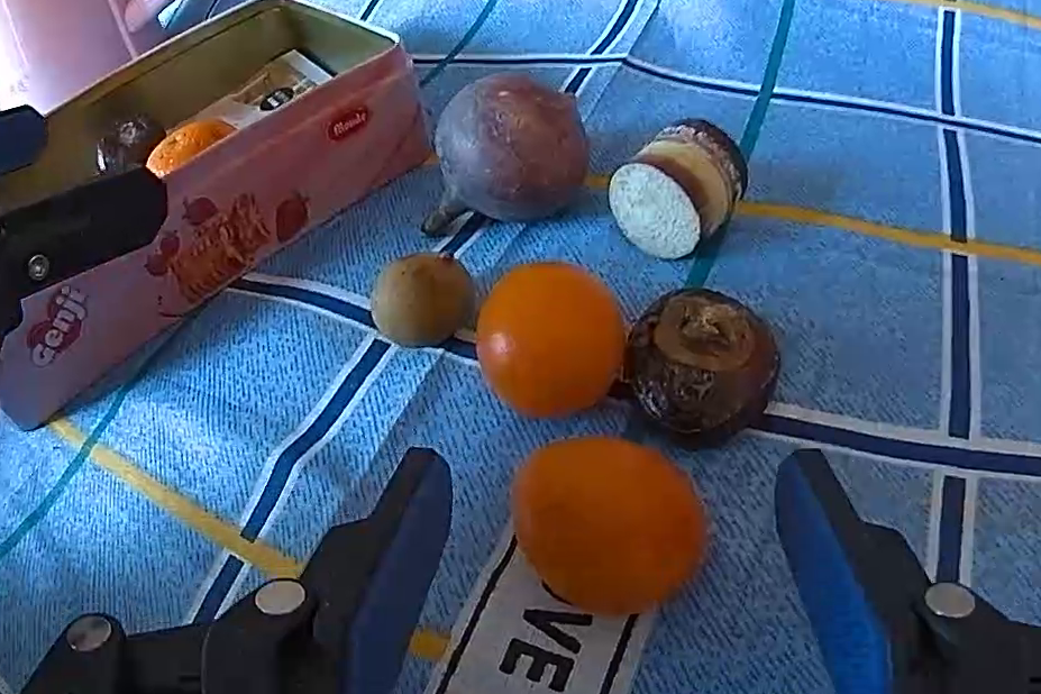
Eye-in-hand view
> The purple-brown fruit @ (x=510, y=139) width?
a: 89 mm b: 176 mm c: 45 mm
c
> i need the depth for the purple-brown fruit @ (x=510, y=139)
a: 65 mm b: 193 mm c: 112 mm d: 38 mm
b
